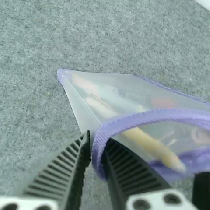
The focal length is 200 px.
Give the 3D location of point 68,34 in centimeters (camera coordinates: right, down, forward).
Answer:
(-5.6, -10.9, 30.7)

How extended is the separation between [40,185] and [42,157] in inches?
7.71

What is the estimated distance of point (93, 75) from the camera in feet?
1.00

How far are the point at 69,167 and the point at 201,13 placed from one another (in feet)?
1.35

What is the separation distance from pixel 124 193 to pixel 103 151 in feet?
0.11

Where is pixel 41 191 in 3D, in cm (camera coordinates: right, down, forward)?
(-2.6, 3.6, 8.3)

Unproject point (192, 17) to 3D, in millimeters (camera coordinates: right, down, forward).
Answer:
(169, -168, 380)

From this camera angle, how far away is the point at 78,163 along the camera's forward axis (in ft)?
0.34

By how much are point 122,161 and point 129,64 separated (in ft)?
0.81

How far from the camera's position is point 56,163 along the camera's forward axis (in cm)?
10.0

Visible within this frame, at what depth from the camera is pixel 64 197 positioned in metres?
0.08

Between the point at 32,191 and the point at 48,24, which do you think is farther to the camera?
the point at 48,24

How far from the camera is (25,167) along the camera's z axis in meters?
0.26

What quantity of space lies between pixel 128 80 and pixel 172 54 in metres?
0.11

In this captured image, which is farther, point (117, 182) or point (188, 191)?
point (188, 191)

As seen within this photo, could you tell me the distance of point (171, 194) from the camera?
76 mm

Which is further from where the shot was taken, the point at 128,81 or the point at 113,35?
the point at 113,35

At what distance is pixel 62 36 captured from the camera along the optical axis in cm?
30.4

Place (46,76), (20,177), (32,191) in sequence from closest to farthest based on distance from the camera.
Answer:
(32,191) < (20,177) < (46,76)

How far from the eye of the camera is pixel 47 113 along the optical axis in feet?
0.92

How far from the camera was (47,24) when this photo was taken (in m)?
0.30

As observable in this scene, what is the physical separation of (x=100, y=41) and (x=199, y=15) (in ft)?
0.71

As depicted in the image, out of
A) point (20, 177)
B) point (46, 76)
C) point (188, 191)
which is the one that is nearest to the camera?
point (20, 177)
